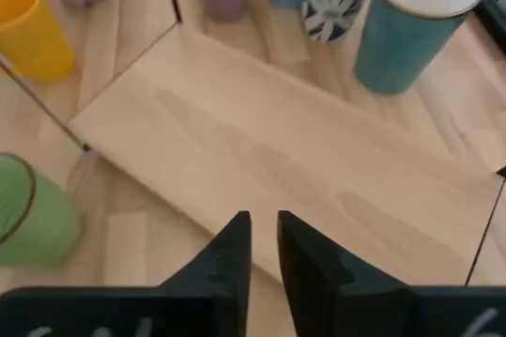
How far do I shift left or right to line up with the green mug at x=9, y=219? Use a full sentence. Taken left-right from the claw, the green mug at x=9, y=219 is located 185 millimetres left.
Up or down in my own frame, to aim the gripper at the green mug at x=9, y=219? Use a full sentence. In the tool frame, pointing straight at the green mug at x=9, y=219 requires the gripper to move down.
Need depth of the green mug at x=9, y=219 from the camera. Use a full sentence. The camera's distance to the green mug at x=9, y=219 comes out to 229 millimetres.
